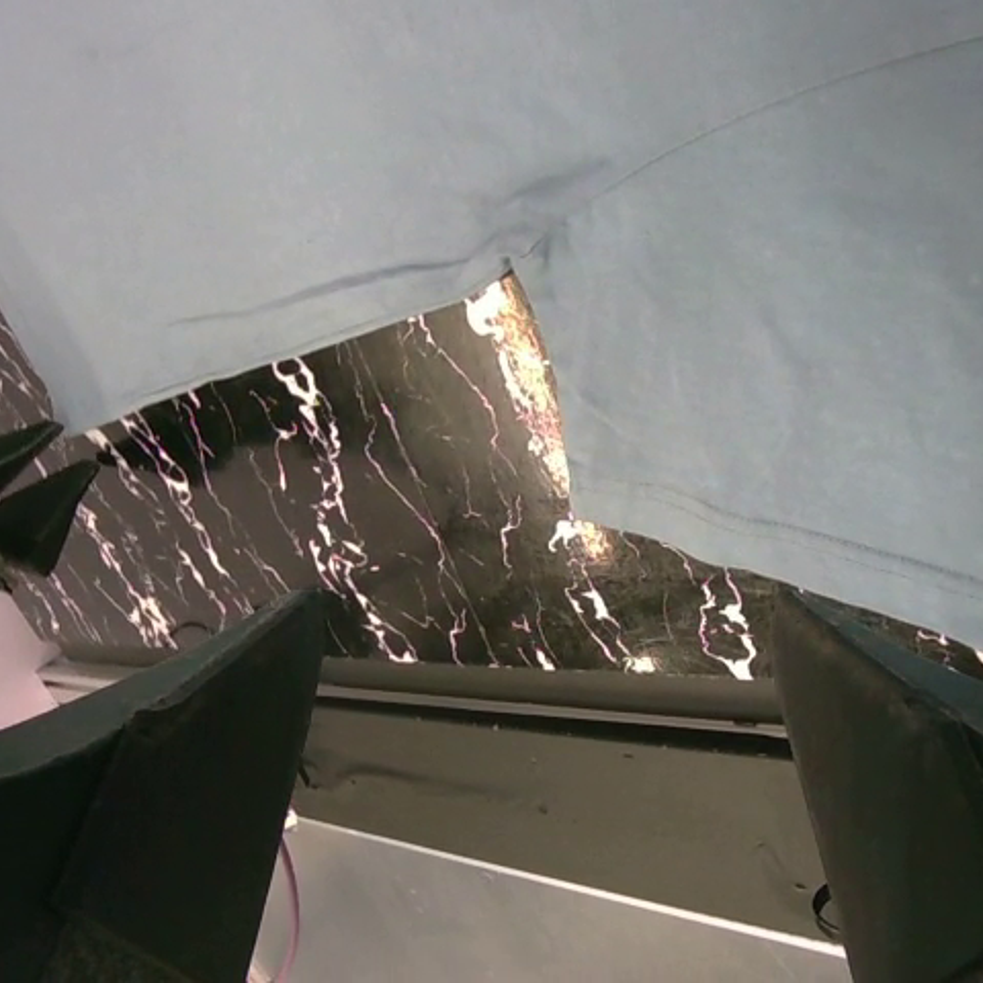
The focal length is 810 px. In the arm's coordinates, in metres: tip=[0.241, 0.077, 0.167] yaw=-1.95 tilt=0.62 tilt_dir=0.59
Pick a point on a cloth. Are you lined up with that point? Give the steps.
Cloth: pixel (857, 265)
Where the gripper would land if it went straight down: (786, 351)
Gap right in the picture ≈ 0.018 m
Gap up in the picture ≈ 0.031 m
Picture right, in the arm's axes = (cos(yaw), sin(yaw)) = (cos(-1.95), sin(-1.95)) = (-0.370, -0.929)
Picture up, in the arm's axes = (-sin(yaw), cos(yaw)) = (0.929, -0.370)
Move = gap right × picture right + gap up × picture up = 0.018 × (-0.370, -0.929) + 0.031 × (0.929, -0.370) = (0.022, -0.028) m
Target = tip + move = (0.241, 0.077) + (0.022, -0.028) = (0.263, 0.049) m
Length of the move = √(0.022² + (-0.028)²) = 0.036 m
Lined up (within 0.02 m)? 0.036 ≥ 0.02, so no
